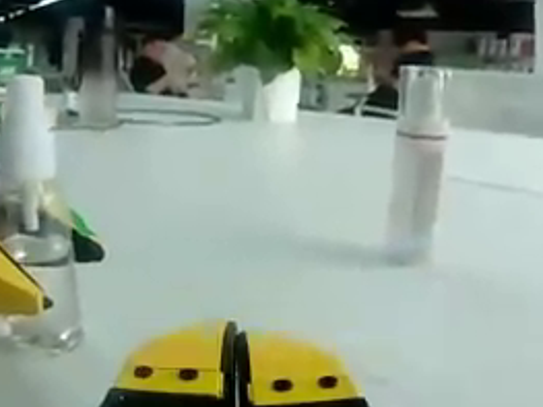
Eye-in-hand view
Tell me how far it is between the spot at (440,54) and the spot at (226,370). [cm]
589.0 centimetres.
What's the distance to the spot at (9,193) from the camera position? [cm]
14.4 centimetres.
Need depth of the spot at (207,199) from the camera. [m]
0.401 metres.
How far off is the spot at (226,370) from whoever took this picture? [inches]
3.4 inches.
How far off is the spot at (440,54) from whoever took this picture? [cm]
519.4 centimetres.
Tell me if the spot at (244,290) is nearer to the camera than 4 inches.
No.
